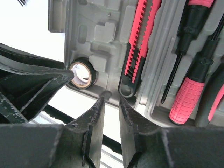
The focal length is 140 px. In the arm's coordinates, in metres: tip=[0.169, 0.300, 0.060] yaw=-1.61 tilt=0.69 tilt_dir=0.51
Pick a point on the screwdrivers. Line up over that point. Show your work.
Screwdrivers: pixel (185, 101)
Going straight down, the gripper lands at: (121, 89)
Gap right in the picture ≈ 0.075 m
Gap up in the picture ≈ -0.001 m
Picture right, in the arm's axes = (cos(yaw), sin(yaw)) = (cos(-1.61), sin(-1.61)) = (-0.039, -0.999)
Picture up, in the arm's axes = (-sin(yaw), cos(yaw)) = (0.999, -0.039)
Move = gap right * picture right + gap up * picture up = 0.075 * (-0.039, -0.999) + (-0.001) * (0.999, -0.039) = (-0.004, -0.075) m
New position = tip + move = (0.169, 0.300) + (-0.004, -0.075) = (0.165, 0.225) m
Length of the move = sqrt((-0.004)^2 + (-0.075)^2) = 0.075 m
Lined up to begin with (within 0.02 m)? 0.075 >= 0.02, so no
